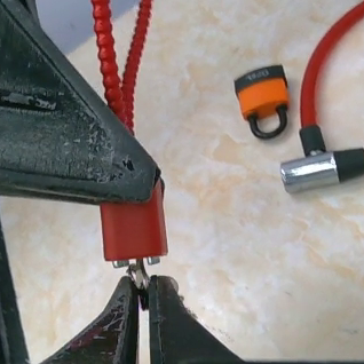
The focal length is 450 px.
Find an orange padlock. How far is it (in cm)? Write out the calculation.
Pixel: (261, 96)
Opposite edges: (240, 109), (289, 97)
Apparent size = √((289 - 240)² + (109 - 97)²) = 50 px
Real size ≈ 4.2 cm
Depth = focal length × real size / apparent size = 450 × 4.2 / 50 = 37.8 cm
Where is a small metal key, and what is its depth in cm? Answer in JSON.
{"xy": [138, 274], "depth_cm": 13.6}
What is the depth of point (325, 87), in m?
0.392
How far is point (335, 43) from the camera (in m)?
0.412
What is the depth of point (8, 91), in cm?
12.0
